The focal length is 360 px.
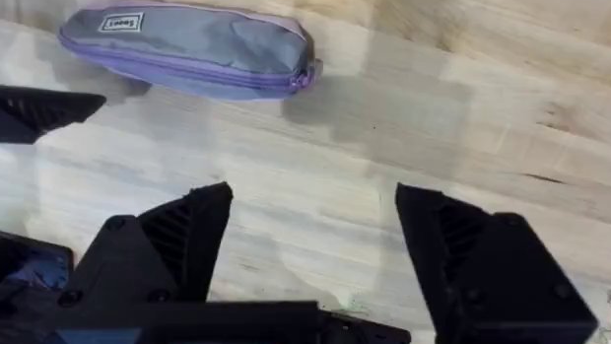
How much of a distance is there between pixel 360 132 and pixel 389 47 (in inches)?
3.76

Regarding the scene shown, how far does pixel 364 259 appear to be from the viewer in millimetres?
482

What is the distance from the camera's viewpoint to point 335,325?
1.703 ft

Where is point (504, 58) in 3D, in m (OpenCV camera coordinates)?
(0.203, -0.116, 0.362)

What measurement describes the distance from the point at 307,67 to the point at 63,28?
0.23m

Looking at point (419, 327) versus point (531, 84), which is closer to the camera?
point (531, 84)

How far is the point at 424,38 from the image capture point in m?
0.36

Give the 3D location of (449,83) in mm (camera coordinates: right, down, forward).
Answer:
(153, -94, 377)

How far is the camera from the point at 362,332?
526 millimetres

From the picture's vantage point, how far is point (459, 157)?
41.1 centimetres

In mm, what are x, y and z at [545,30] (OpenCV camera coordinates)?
(236, -140, 348)

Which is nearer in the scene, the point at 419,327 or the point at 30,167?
the point at 30,167

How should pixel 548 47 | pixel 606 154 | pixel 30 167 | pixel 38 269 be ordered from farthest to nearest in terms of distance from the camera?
pixel 38 269, pixel 30 167, pixel 606 154, pixel 548 47

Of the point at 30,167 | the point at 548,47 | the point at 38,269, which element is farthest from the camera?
the point at 38,269

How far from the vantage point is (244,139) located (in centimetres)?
42.3

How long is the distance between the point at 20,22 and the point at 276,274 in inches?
16.47

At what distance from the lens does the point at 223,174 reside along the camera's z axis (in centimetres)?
44.5

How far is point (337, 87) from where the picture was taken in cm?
38.9

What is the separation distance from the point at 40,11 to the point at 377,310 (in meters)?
0.55

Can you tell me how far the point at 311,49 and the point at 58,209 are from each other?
1.301ft

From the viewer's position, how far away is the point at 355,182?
0.43 metres

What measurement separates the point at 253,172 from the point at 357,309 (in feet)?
0.83
